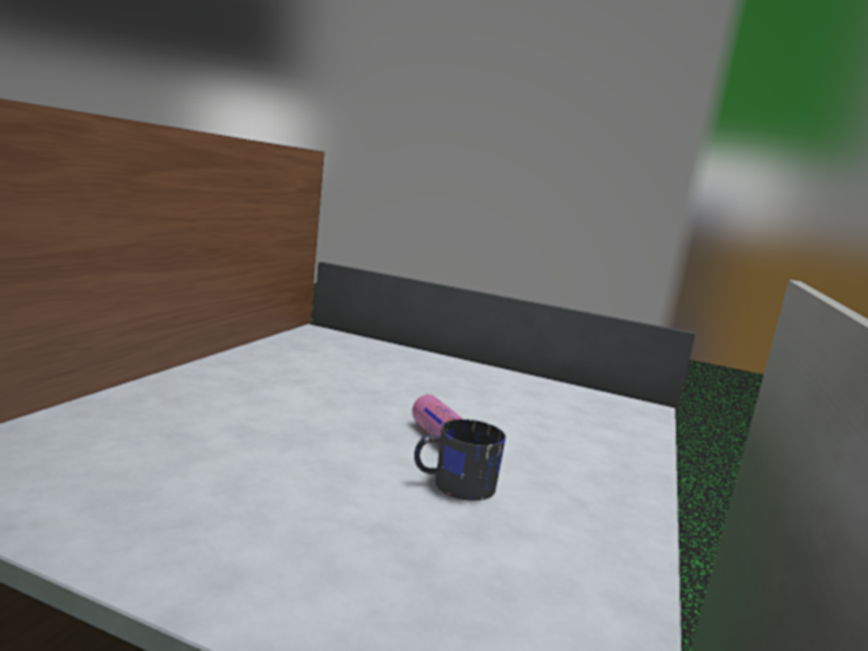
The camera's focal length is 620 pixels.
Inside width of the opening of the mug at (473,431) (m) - 0.085 m
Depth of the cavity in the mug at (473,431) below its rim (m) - 0.078 m
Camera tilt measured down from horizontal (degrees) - 13 degrees
